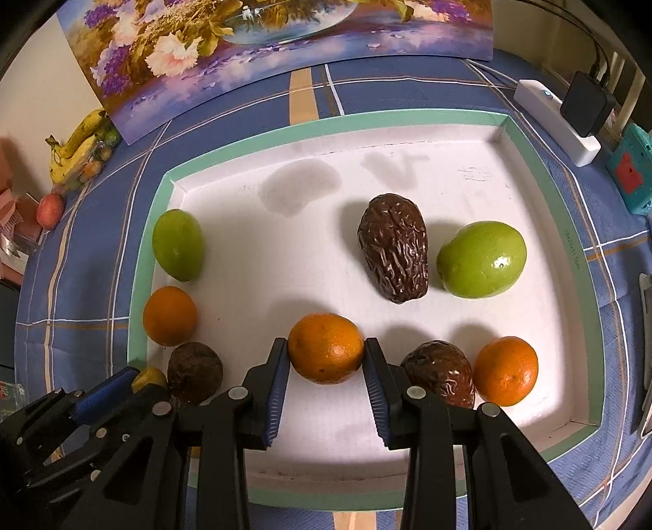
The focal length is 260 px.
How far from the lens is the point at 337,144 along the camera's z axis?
0.178 m

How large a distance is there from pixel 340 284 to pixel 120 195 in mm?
307

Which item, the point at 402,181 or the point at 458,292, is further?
the point at 402,181

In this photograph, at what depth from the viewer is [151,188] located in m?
0.223

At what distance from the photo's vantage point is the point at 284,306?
14.7 cm

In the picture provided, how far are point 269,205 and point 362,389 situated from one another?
13.5 centimetres

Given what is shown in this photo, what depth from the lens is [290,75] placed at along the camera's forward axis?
25.8cm

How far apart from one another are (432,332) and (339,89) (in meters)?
0.238

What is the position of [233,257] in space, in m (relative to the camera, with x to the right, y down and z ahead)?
(-0.063, -0.006, 0.166)

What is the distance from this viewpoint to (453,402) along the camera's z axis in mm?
90

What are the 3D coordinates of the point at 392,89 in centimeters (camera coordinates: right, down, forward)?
(6.8, -18.1, 20.9)

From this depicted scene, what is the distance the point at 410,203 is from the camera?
122 millimetres

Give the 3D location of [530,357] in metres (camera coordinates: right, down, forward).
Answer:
(0.096, 0.041, 0.085)

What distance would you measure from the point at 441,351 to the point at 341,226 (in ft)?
0.313

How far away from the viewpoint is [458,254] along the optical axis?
0.110 meters

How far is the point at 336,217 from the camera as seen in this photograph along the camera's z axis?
162 millimetres

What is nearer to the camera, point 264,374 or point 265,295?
point 264,374

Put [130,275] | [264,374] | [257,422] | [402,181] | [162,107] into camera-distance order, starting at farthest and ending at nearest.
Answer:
[162,107]
[130,275]
[402,181]
[264,374]
[257,422]

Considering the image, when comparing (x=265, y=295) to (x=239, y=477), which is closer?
(x=239, y=477)

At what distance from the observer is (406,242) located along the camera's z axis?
0.118 meters

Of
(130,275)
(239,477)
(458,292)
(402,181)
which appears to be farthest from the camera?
(130,275)

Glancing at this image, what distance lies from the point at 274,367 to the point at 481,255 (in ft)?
0.339

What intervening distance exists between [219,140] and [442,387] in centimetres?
27.2
